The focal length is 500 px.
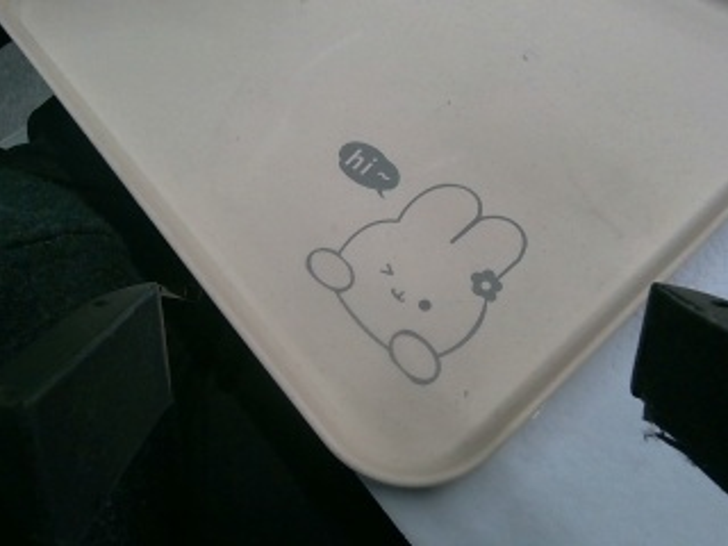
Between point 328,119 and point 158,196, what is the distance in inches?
3.32

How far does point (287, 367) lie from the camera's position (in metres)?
0.18

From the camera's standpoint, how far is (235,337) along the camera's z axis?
0.19 metres

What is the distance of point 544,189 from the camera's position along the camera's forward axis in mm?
198

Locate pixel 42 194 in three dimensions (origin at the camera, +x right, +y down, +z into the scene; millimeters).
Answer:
(-160, -39, 241)

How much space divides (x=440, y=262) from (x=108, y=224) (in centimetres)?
15.3

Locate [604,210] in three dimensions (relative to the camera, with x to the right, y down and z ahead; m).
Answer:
(0.092, -0.024, 0.191)

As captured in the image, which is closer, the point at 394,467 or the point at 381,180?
the point at 394,467

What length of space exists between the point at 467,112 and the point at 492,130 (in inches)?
0.59

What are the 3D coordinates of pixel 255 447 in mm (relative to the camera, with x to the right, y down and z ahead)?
(-38, 61, 174)

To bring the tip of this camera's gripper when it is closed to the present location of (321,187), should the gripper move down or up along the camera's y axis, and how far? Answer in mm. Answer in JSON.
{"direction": "up", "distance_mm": 43}

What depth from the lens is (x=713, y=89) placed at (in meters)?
0.21

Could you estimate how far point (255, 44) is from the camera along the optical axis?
25.6cm

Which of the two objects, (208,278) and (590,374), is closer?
(590,374)

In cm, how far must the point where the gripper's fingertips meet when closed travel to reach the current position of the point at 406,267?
7.8

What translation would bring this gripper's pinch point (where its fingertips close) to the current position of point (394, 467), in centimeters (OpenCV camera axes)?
(0.3, 5.5, 4.4)

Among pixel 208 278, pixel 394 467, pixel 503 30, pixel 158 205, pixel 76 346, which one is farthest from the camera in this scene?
pixel 503 30

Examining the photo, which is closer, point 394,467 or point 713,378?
point 713,378

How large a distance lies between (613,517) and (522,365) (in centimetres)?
5.1

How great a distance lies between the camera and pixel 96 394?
0.224 ft

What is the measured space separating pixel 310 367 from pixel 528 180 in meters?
0.11

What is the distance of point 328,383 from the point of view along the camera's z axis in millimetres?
173

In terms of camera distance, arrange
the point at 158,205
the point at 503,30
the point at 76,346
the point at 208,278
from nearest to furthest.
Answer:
the point at 76,346 < the point at 208,278 < the point at 158,205 < the point at 503,30

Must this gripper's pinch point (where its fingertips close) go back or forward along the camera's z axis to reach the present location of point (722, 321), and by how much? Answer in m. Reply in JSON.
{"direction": "back", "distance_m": 0.033}

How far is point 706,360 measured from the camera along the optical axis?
8.2 centimetres

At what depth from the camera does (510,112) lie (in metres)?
0.22

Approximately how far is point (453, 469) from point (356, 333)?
0.189 ft
